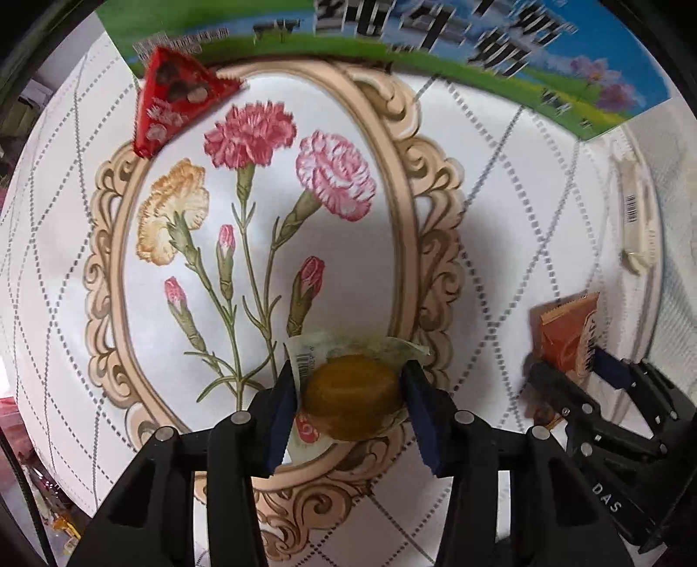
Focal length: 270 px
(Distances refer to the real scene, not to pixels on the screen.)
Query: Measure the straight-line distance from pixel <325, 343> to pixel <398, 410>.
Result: 4.0 cm
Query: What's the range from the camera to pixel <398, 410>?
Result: 10.0 cm
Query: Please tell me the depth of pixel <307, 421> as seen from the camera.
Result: 10.3 cm
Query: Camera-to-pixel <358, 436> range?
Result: 10.0 cm
